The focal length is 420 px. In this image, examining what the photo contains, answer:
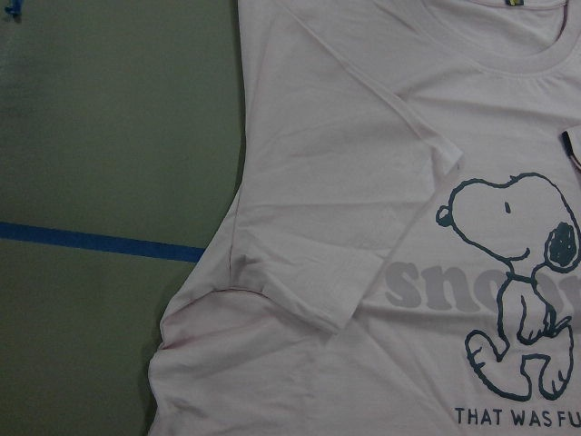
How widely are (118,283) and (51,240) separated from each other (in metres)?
0.05

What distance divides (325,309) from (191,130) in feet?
0.51

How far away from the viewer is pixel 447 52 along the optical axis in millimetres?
349

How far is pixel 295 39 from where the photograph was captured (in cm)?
32.7

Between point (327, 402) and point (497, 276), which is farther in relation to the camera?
point (497, 276)

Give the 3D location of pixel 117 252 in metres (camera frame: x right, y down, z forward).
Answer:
(-0.111, 0.020, 0.272)

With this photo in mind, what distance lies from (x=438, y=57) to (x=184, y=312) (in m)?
0.28

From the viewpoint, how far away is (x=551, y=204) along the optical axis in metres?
0.33

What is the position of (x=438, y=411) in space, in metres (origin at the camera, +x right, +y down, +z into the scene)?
(0.098, 0.128, 0.282)

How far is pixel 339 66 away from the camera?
0.33m

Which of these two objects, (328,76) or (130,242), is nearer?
(130,242)

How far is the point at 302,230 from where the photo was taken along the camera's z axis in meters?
0.29

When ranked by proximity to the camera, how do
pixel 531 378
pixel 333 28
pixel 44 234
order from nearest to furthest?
pixel 44 234 → pixel 531 378 → pixel 333 28

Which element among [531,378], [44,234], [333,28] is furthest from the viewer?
[333,28]

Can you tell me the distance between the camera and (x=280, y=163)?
11.89 inches

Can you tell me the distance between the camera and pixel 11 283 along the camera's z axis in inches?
10.12

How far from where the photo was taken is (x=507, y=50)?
1.183 ft

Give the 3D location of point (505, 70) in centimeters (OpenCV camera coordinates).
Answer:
(18.1, -12.7, 35.6)

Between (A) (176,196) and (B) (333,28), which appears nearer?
(A) (176,196)

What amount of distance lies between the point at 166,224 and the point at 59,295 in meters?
0.08

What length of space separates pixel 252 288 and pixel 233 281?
0.53 inches

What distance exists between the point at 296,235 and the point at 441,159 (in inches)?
5.14

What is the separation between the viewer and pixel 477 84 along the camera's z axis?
0.35 metres
